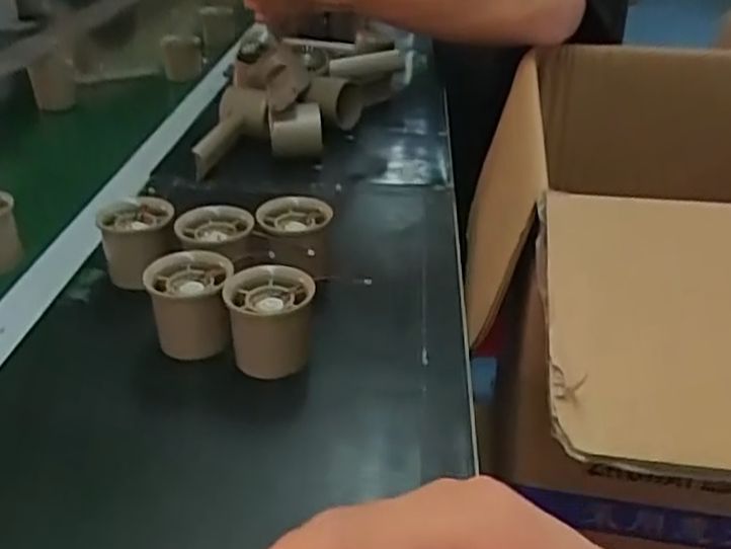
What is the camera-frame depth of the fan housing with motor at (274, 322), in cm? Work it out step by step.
Edges: (269, 264), (269, 379)
True span parallel to the image plane ~ 7.4 cm
Apparent span = 379 - 264 = 115 px
Focal length ~ 730 px
Depth = focal length * true span / apparent span = 730 * 7.4 / 115 = 47.0 cm
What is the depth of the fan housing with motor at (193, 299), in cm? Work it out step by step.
Edges: (187, 250), (187, 361)
True span parallel to the image plane ~ 7.4 cm
Apparent span = 361 - 250 = 111 px
Depth = focal length * true span / apparent span = 730 * 7.4 / 111 = 48.7 cm
